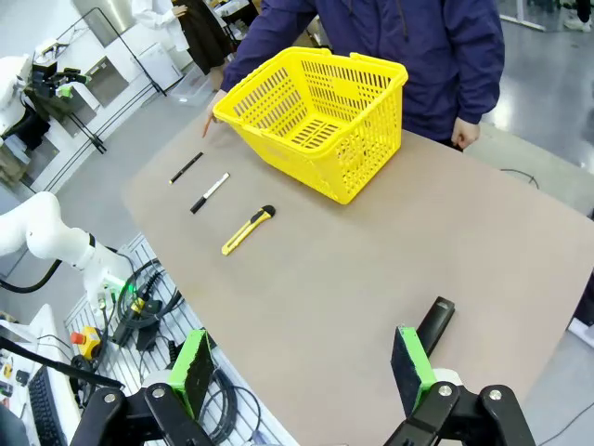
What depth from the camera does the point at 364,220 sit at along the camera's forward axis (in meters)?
0.624

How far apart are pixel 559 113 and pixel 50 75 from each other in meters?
2.525

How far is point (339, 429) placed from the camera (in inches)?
17.20

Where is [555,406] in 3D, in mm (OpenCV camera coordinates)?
(1002, 680, 897)

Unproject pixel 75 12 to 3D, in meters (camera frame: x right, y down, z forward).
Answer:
(-2.515, -2.477, 2.639)

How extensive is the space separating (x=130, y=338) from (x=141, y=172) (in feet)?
1.803

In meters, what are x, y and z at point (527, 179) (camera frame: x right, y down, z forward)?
(1.205, -0.267, 1.464)

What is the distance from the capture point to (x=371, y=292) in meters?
0.542

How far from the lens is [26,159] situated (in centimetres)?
296.4

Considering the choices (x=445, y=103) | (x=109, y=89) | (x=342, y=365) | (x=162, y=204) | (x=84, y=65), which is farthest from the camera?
(x=109, y=89)

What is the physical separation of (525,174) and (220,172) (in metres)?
1.553

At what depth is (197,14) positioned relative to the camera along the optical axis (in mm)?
1850

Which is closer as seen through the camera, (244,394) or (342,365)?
(342,365)

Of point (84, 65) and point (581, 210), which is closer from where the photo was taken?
point (581, 210)

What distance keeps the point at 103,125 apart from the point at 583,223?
448.4 cm

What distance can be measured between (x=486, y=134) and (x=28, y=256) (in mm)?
4562

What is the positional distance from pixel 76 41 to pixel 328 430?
4293mm

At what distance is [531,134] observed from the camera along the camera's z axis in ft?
5.227

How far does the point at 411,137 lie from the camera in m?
0.690

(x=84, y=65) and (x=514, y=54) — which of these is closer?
(x=514, y=54)

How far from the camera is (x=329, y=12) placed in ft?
2.284

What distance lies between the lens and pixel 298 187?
73.5cm

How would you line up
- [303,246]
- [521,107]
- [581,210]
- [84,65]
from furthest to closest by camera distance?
[84,65]
[521,107]
[581,210]
[303,246]
